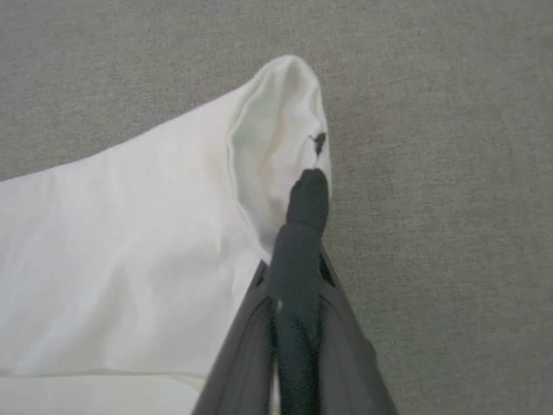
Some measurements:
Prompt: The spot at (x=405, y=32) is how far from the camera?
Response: 160 mm

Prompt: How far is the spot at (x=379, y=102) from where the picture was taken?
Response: 152 mm

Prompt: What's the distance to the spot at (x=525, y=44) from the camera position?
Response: 148 mm

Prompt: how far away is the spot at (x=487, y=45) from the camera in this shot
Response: 151 mm

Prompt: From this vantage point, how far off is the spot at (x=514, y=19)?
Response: 153 mm

